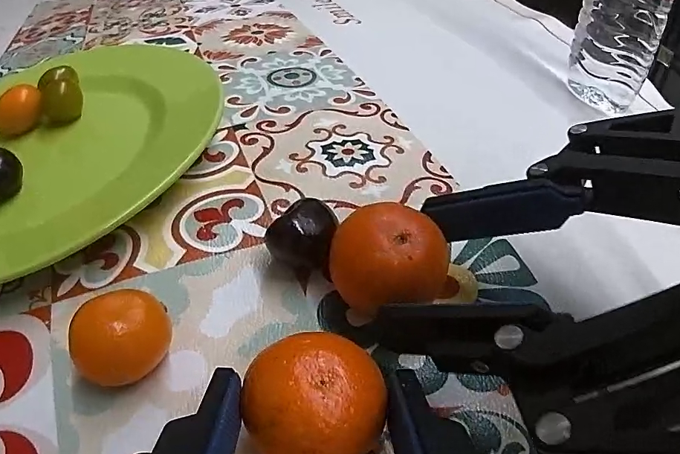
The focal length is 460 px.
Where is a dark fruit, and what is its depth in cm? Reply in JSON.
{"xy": [300, 234], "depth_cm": 16.1}
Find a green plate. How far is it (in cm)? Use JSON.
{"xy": [151, 103], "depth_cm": 24.4}
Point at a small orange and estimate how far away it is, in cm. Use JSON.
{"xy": [312, 395], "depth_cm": 10.8}
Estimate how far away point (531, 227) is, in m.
0.14
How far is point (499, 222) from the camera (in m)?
0.15
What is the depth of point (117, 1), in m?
0.43
